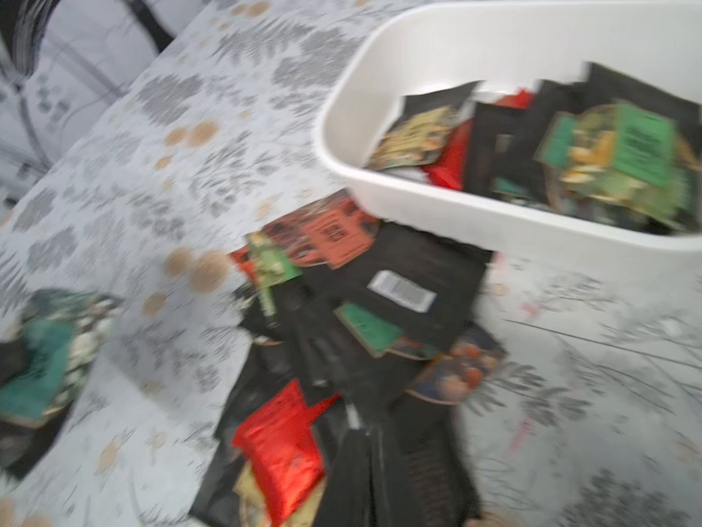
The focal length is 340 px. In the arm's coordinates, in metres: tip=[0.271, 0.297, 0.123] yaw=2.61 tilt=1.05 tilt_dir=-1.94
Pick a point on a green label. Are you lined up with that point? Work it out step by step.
Green label: pixel (643, 131)
Going straight down, the gripper lands at: (420, 464)
Error right in the image ≈ 0.148 m
Error up in the image ≈ 0.158 m
Image right, in the arm's axes = (cos(yaw), sin(yaw)) = (cos(2.61), sin(2.61)) = (-0.862, 0.507)
Image up, in the arm's axes = (-sin(yaw), cos(yaw)) = (-0.507, -0.862)
Move = error right · image right + error up · image up = 0.148 · (-0.862, 0.507) + 0.158 · (-0.507, -0.862) = (-0.208, -0.061) m
New position = tip + move = (0.271, 0.297) + (-0.208, -0.061) = (0.063, 0.236) m
Distance to move = √((-0.208)² + (-0.061)²) = 0.217 m
Lined up (within 0.02 m)? 0.217 ≥ 0.02, so no
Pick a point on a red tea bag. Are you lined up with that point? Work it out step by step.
Red tea bag: pixel (446, 171)
Going straight down, the gripper lands at: (420, 464)
Error right in the image ≈ 0.034 m
Error up in the image ≈ 0.164 m
Image right, in the arm's axes = (cos(yaw), sin(yaw)) = (cos(2.61), sin(2.61)) = (-0.862, 0.507)
Image up, in the arm's axes = (-sin(yaw), cos(yaw)) = (-0.507, -0.862)
Move = error right · image right + error up · image up = 0.034 · (-0.862, 0.507) + 0.164 · (-0.507, -0.862) = (-0.112, -0.124) m
New position = tip + move = (0.271, 0.297) + (-0.112, -0.124) = (0.159, 0.173) m
Distance to move = √((-0.112)² + (-0.124)²) = 0.167 m
Lined up (within 0.02 m)? 0.167 ≥ 0.02, so no
